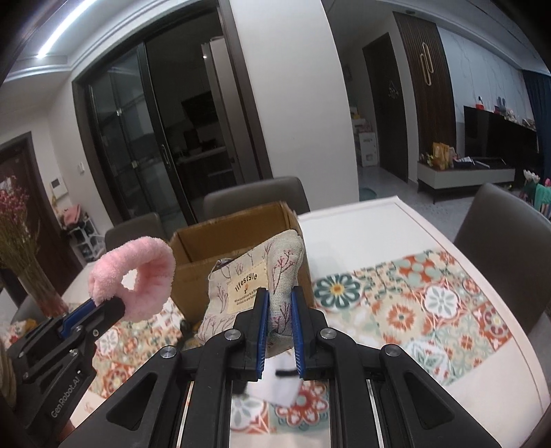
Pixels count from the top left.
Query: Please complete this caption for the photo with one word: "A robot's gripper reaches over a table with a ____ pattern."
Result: floral
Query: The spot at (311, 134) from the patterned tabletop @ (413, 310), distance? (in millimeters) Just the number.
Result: 1236
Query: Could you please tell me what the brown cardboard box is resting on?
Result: The cardboard box is resting on the table with the floral pattern.
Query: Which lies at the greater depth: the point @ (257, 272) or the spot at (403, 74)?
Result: spot at (403, 74)
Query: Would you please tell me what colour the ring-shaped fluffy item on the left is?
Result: The ring-shaped fluffy item is pale pink.
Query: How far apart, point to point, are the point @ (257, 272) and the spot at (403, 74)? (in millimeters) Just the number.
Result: 2829
